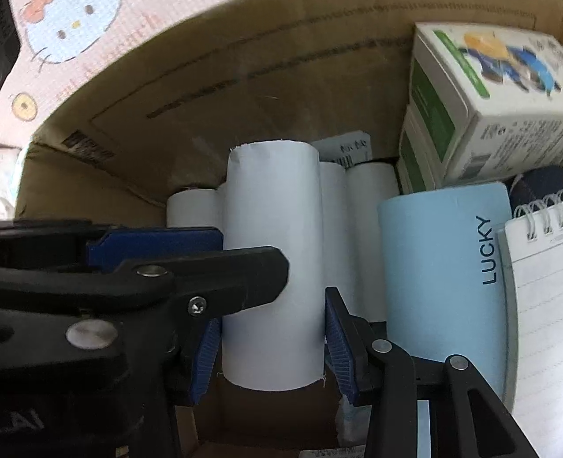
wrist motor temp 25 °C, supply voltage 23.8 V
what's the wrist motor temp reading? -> 25 °C
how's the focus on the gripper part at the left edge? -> a bit soft and blurry
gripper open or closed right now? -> closed around a white cylinder
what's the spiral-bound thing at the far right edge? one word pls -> notepad
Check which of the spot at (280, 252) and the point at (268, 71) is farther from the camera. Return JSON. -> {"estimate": "point at (268, 71)"}
